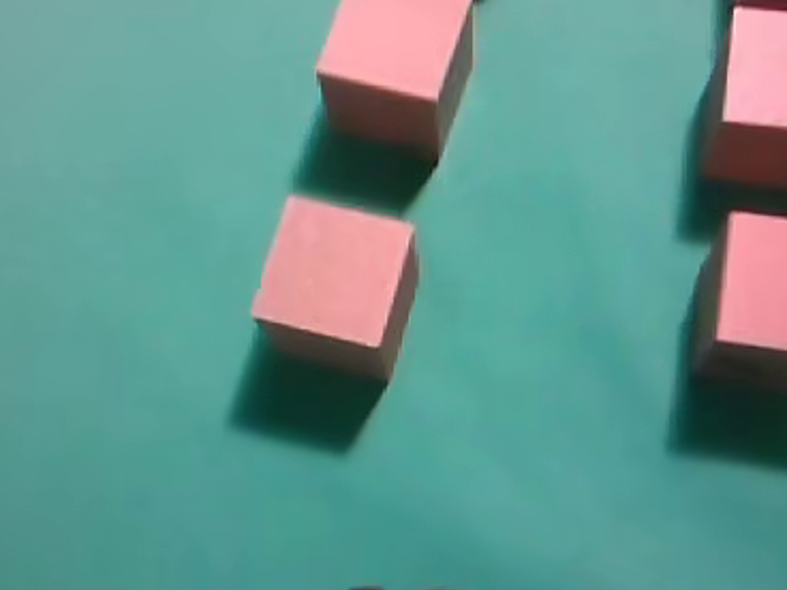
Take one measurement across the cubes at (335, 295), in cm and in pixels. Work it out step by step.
Actual size ≈ 3.7 cm
Edges: (315, 362), (362, 213)
Size in the image = √((362 - 315)² + (362 - 213)²) = 156 px
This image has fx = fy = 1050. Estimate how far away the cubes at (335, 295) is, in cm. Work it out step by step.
Distance = focal length · actual size / size in the image = 1050 · 3.7 / 156 = 24.9 cm
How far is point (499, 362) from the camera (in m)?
0.253
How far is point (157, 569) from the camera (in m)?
0.250
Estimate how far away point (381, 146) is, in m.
0.274
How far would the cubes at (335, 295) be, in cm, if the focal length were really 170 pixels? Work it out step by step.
Distance = focal length · actual size / size in the image = 170 · 3.7 / 156 = 4.0 cm
